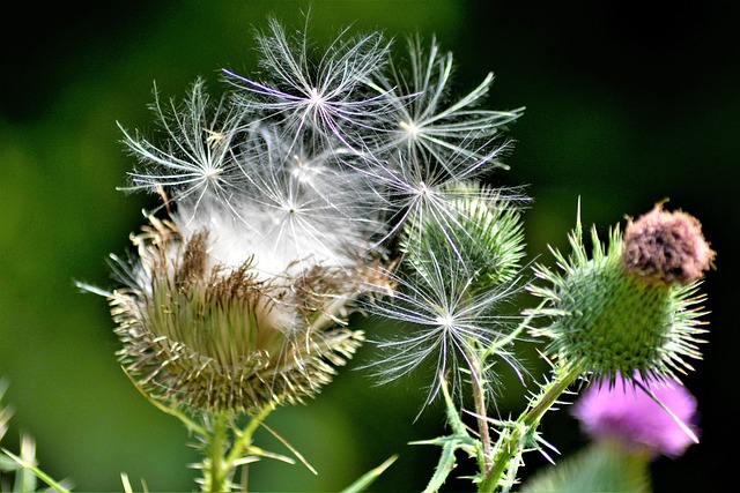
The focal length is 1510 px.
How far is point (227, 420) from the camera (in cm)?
31.5
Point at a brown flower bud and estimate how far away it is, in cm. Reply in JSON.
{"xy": [666, 247], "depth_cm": 29.0}
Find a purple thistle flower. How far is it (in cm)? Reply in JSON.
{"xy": [639, 416], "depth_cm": 28.1}
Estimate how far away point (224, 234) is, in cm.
32.4
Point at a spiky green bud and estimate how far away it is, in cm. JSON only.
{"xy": [619, 310], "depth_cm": 30.0}
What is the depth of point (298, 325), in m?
0.312
